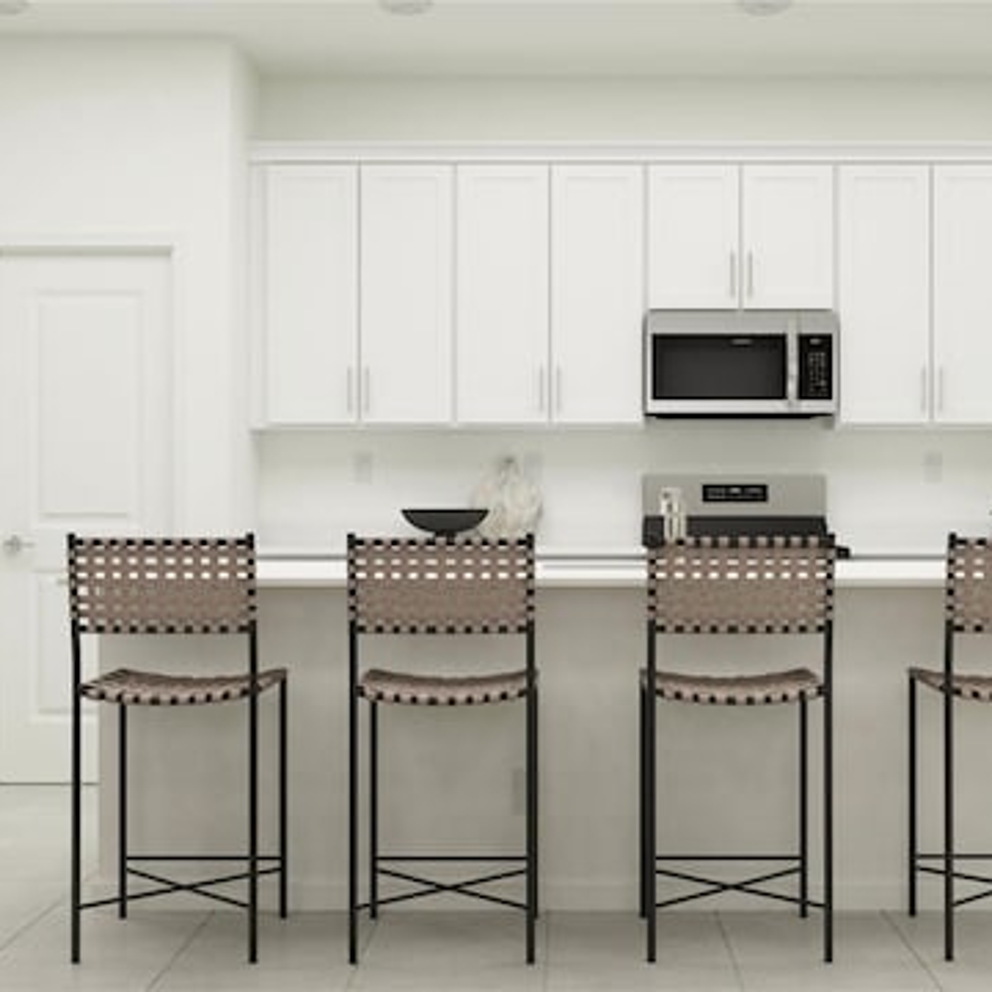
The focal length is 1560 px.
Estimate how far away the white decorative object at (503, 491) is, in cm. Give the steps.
Edges: (507, 454), (507, 538)
Actual size ≈ 35.3 cm
Size in pixels = 538 - 454 = 84 px
Distance from the camera = focal length × actual size / size in pixels = 1560 × 35.3 / 84 = 655.6 cm
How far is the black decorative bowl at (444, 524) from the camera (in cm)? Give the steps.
Edges: (401, 514), (488, 514)
Actual size ≈ 33.2 cm
Size in pixels = 488 - 401 = 87 px
Distance from the camera = focal length × actual size / size in pixels = 1560 × 33.2 / 87 = 595.3 cm
